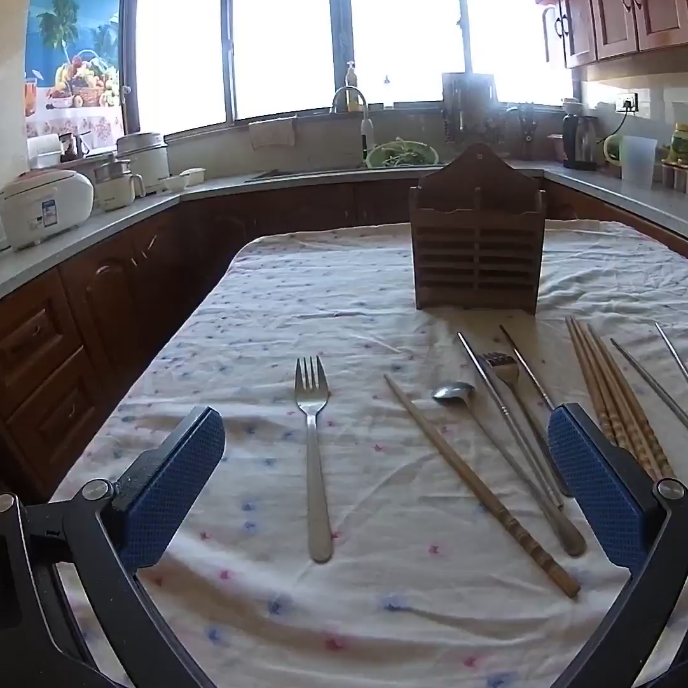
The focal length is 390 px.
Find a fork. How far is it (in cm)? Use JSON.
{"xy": [312, 388], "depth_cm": 32.3}
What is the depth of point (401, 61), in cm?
184.2
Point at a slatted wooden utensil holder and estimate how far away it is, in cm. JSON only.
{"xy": [474, 213], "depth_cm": 40.0}
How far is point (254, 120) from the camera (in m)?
1.928
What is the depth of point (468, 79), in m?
1.592
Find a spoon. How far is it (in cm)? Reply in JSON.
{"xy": [453, 392], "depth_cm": 30.5}
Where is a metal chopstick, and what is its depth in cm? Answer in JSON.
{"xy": [680, 363], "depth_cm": 30.0}
